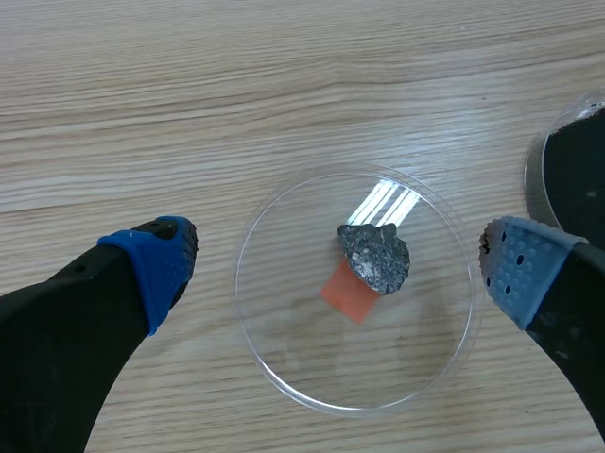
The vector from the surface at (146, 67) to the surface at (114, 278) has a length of 5 inches.
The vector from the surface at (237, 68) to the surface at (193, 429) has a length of 6 inches.
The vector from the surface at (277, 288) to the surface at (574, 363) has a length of 4 inches.
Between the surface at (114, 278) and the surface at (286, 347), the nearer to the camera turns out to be the surface at (114, 278).
